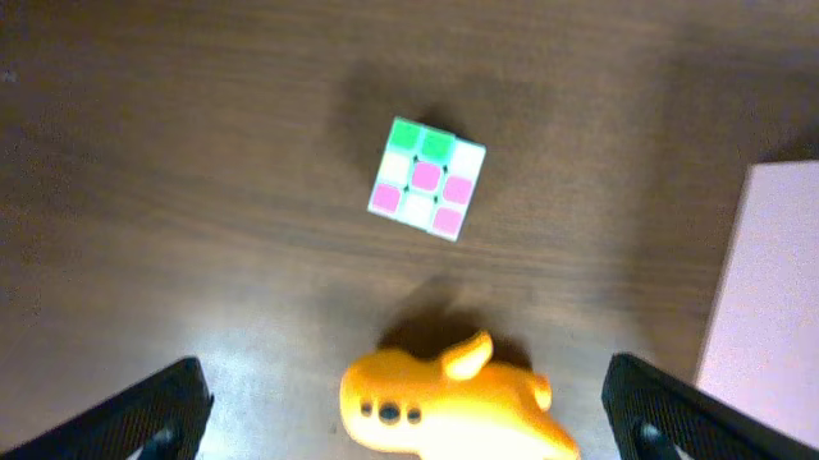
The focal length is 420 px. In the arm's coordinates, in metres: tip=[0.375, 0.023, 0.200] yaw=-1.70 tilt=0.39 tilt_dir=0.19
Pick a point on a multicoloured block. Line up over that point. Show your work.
Multicoloured block: at (430, 161)
Where the gripper would land: (446, 252)
Gap right in the picture: about -0.008 m
Gap up in the picture: about 0.061 m
Picture right, in the arm's axes = (cos(yaw), sin(yaw)) = (cos(-1.70), sin(-1.70)) = (-0.129, -0.992)
Picture up, in the arm's axes = (-sin(yaw), cos(yaw)) = (0.992, -0.129)
Move = gap right * picture right + gap up * picture up = -0.008 * (-0.129, -0.992) + 0.061 * (0.992, -0.129) = (0.062, 0.000) m
Goal = tip + move = (0.375, 0.023) + (0.062, 0.000) = (0.437, 0.023) m
Length of the move = sqrt(0.062^2 + 0.000^2) = 0.062 m
Lined up to begin with (within 0.02 m)? 0.062 >= 0.02, so no
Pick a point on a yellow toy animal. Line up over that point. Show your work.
Yellow toy animal: at (453, 408)
Where the gripper would land: (446, 252)
Gap right in the picture: about 0.008 m
Gap up in the picture: about -0.088 m
Picture right, in the arm's axes = (cos(yaw), sin(yaw)) = (cos(-1.70), sin(-1.70)) = (-0.129, -0.992)
Picture up, in the arm's axes = (-sin(yaw), cos(yaw)) = (0.992, -0.129)
Move = gap right * picture right + gap up * picture up = 0.008 * (-0.129, -0.992) + (-0.088) * (0.992, -0.129) = (-0.088, 0.003) m
Goal = tip + move = (0.375, 0.023) + (-0.088, 0.003) = (0.287, 0.026) m
Length of the move = sqrt((-0.088)^2 + 0.003^2) = 0.088 m
Lined up to begin with (within 0.02 m)? 0.088 >= 0.02, so no
